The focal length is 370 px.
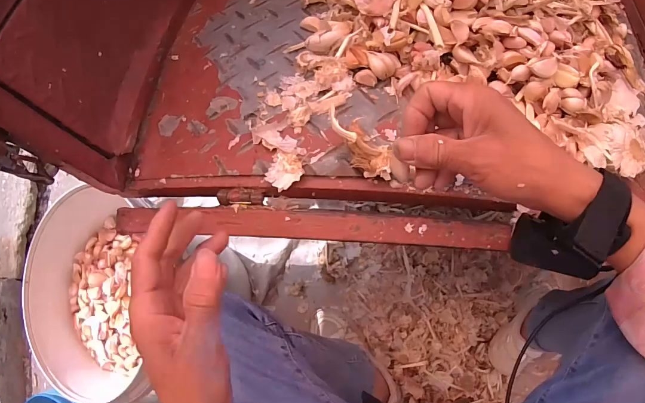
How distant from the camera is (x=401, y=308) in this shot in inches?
24.50

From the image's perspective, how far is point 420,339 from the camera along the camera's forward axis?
1.962ft

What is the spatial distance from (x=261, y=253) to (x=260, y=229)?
1.575ft

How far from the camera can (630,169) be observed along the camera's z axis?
27.2cm

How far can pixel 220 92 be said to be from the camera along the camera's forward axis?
1.232ft

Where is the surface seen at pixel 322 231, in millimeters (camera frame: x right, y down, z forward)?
(0, 25, 312)

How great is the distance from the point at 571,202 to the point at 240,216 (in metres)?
0.26

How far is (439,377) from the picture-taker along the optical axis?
581 mm

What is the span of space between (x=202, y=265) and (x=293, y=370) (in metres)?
0.21

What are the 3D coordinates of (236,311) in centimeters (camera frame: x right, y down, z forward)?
(-9.0, 10.9, 36.0)

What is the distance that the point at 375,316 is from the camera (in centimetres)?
65.5

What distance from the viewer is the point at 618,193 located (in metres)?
0.16

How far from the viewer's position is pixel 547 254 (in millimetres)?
215

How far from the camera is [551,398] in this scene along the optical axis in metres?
0.28

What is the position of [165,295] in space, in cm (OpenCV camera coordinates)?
(-9.7, 5.3, 20.5)
